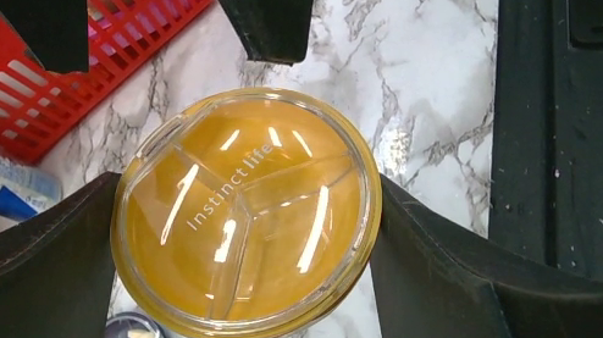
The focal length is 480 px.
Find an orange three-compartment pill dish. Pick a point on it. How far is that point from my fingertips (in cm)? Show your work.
Where the fingertips would meet: at (246, 185), depth ≈ 14.9 cm
Orange three-compartment pill dish: at (245, 193), depth ≈ 13.2 cm
Ahead = object depth - fingertip depth = 13.2 - 14.9 = -1.7 cm
Right of the fingertips ≈ 0.1 cm
Down from the fingertips ≈ 0.0 cm
Total distance = √(ahead² + right² + down²) = √((-1.7)² + 0.1² + 0.0²) = 1.7 cm
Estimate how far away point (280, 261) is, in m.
0.120
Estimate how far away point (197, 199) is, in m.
0.131
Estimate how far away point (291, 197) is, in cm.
13.0
